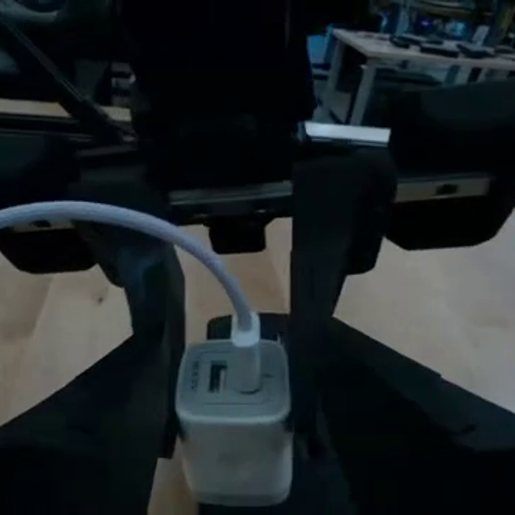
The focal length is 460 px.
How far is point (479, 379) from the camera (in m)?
0.299
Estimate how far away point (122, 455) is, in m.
0.063
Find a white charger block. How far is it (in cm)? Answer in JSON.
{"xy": [238, 438], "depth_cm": 11.7}
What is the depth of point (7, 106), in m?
0.628
